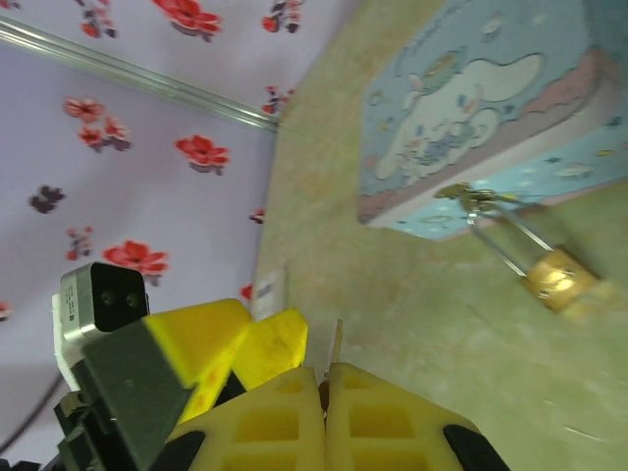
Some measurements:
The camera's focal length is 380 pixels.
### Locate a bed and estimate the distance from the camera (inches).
Not in this picture.

### Locate the padlock and estimate the distance from the camera (inches).
x=554, y=278, 7.9 in

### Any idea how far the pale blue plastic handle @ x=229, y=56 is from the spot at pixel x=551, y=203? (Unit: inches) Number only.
Not in this picture.

